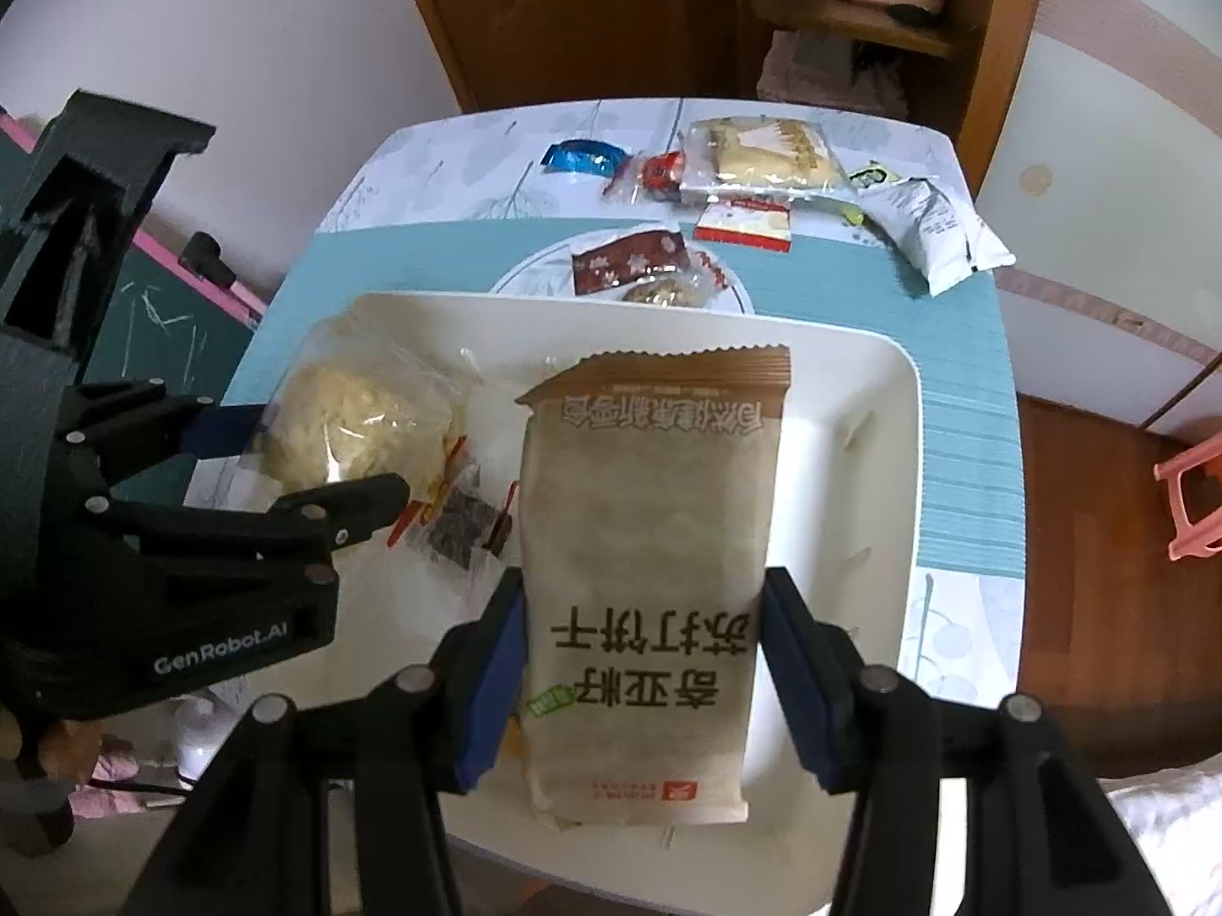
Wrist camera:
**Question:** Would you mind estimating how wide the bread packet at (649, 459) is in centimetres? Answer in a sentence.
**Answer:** That'd be about 4.9 cm.

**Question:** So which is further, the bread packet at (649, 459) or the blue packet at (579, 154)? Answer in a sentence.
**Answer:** It would be the blue packet.

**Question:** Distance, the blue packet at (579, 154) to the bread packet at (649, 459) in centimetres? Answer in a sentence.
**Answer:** It's about 39.7 cm.

